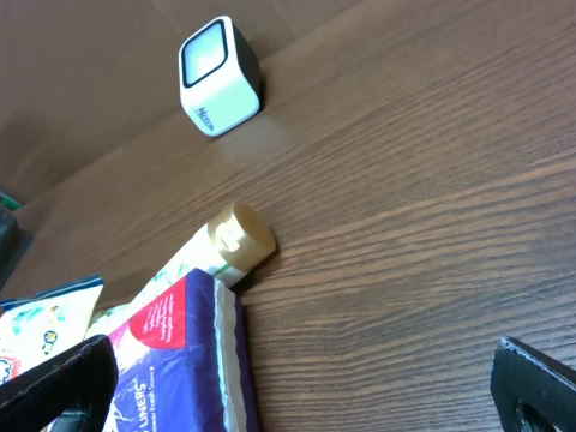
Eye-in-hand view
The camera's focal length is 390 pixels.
Prompt: What are the components, in millimetres, of the vector that starts at the fingertips and ends at the purple pack? Use camera axes x right, y up, z backward.
Response: (-58, -52, -95)

Prompt: To reach the white barcode scanner, what x, y, z offset in millimetres should be added to the fingertip position? Axes are the camera's: x right, y up, z backward.
Response: (-90, 190, -343)

